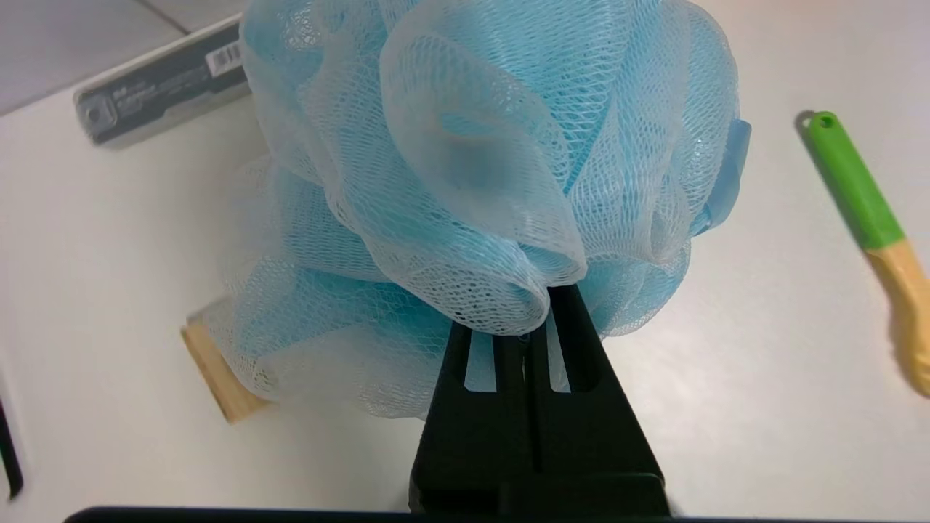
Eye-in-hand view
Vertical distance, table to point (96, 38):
2.6 centimeters
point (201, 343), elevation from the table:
1.6 centimeters
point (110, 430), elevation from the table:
0.0 centimeters
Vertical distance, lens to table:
27.1 centimeters
